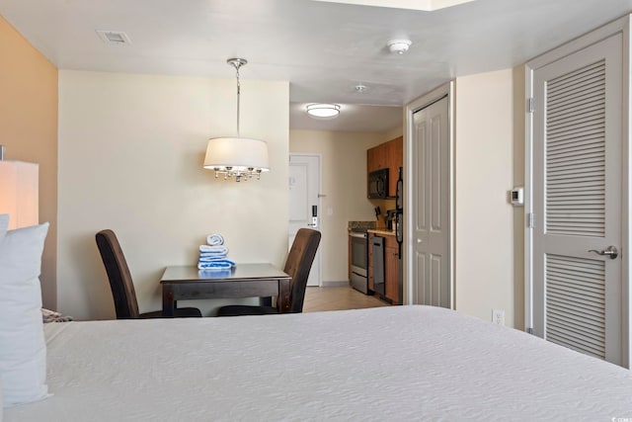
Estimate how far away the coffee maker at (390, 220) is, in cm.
647.3
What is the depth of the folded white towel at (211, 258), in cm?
336.5
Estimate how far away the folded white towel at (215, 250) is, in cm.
339.1
